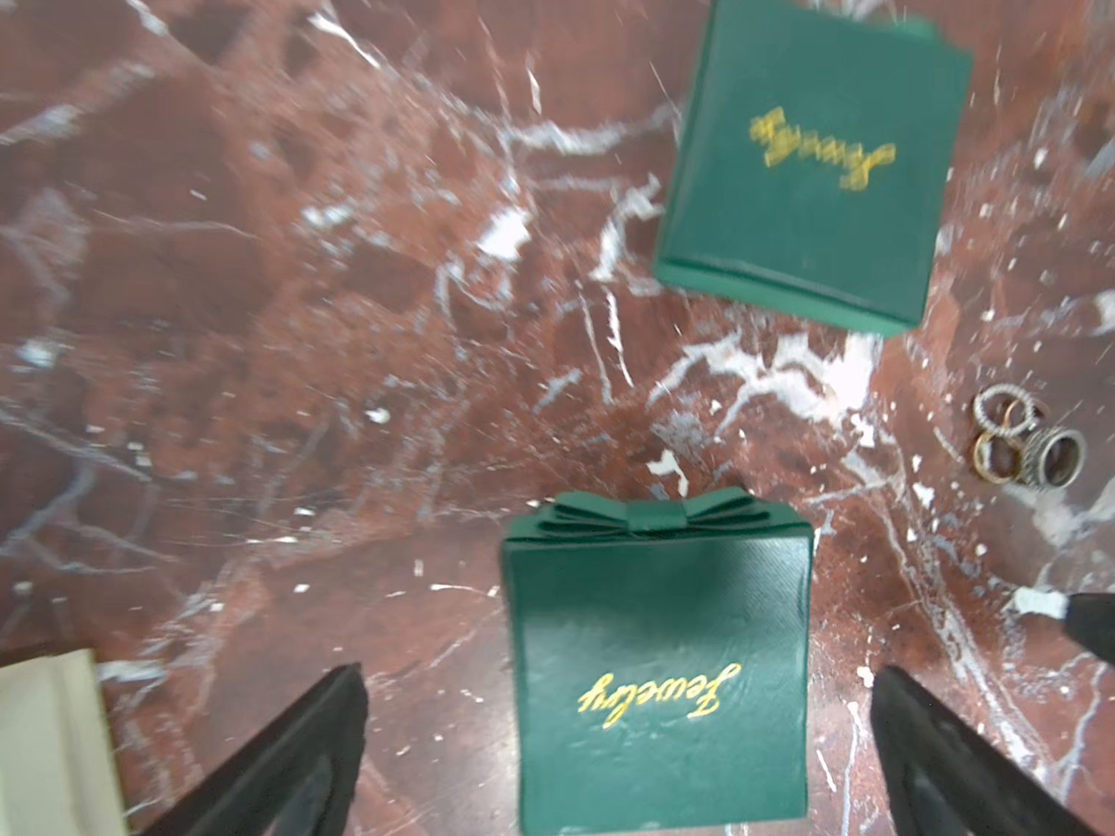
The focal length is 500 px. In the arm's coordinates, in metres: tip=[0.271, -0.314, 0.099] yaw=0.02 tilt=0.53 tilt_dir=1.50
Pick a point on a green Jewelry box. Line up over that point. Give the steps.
Green Jewelry box: at (656, 596)
Where the gripper would land: (613, 625)
Gap right in the picture ≈ 0.011 m
Gap up in the picture ≈ 0.007 m
Picture right, in the arm's axes = (cos(yaw), sin(yaw)) = (cos(0.02), sin(0.02)) = (1.000, 0.020)
Picture up, in the arm's axes = (-sin(yaw), cos(yaw)) = (-0.020, 1.000)
Move = gap right × picture right + gap up × picture up = 0.011 × (1.000, 0.020) + 0.007 × (-0.020, 1.000) = (0.011, 0.007) m
New position = tip + move = (0.271, -0.314) + (0.011, 0.007) = (0.282, -0.307) m
Length of the move = √(0.011² + 0.007²) = 0.013 m
Lined up already (within 0.02 m)? 0.013 < 0.02, so yes
